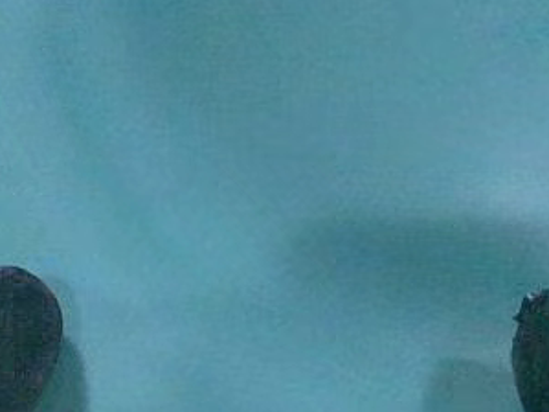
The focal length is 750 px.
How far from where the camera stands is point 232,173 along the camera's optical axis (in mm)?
125

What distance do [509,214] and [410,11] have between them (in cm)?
3.8

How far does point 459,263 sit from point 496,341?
0.013 metres

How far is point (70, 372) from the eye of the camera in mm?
104

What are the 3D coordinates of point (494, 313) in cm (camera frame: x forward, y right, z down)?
(11.2, 3.2, 1.6)

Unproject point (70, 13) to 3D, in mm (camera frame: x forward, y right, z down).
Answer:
(134, -37, -34)

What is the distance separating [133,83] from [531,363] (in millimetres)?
79

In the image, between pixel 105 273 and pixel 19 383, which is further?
pixel 105 273

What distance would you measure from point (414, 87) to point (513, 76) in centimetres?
1.5

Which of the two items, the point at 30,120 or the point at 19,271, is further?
the point at 30,120

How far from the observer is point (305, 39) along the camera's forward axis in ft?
0.428

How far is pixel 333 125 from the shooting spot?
4.95 inches

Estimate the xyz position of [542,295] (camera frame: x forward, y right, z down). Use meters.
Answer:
(0.099, 0.035, 0.012)

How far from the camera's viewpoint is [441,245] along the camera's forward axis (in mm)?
117

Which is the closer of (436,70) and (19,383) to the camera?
(19,383)

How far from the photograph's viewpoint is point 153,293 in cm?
11.3

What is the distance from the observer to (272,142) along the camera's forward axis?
126 mm

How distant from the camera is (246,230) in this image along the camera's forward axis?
121 mm

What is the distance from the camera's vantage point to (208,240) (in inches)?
4.72
